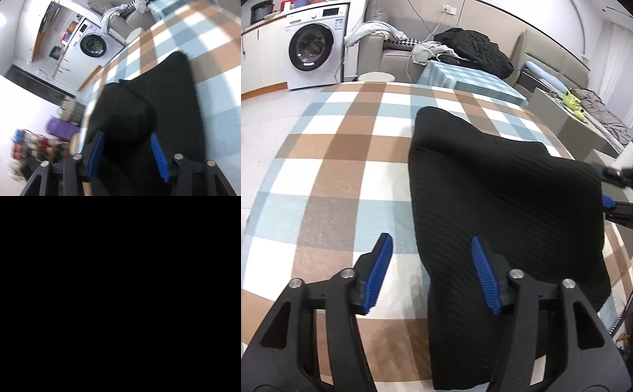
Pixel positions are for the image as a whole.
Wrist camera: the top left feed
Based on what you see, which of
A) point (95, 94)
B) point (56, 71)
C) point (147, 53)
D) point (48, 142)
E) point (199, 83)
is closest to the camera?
point (199, 83)

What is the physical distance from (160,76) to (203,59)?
9.8cm

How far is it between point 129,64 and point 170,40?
17.1 centimetres

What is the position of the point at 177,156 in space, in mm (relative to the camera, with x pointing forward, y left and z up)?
(69, -42, -42)

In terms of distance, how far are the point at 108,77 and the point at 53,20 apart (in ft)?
9.010

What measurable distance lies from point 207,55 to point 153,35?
253 mm

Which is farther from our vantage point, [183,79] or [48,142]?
[48,142]

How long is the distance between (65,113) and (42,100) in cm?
63.6

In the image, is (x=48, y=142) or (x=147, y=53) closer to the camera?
(x=147, y=53)

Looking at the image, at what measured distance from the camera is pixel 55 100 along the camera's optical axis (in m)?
2.986

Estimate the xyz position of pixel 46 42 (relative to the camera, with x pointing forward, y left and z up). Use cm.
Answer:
(236.5, 200.9, 151.4)

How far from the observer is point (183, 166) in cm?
5.8

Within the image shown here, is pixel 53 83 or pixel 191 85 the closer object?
pixel 191 85

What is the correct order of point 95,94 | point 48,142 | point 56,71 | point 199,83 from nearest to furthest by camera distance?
point 199,83 → point 95,94 → point 48,142 → point 56,71

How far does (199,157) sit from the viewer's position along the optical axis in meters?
0.108

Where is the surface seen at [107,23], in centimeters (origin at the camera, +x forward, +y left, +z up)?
(141.2, 19.5, 109.2)

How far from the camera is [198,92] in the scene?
0.507 feet

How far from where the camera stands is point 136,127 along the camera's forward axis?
7.25 inches

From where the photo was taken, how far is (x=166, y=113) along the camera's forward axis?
0.181 meters

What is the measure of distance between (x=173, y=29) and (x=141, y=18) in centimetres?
135.9

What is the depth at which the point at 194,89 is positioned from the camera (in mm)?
163

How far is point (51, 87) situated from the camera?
2.720 meters

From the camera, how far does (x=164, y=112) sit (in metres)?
0.185
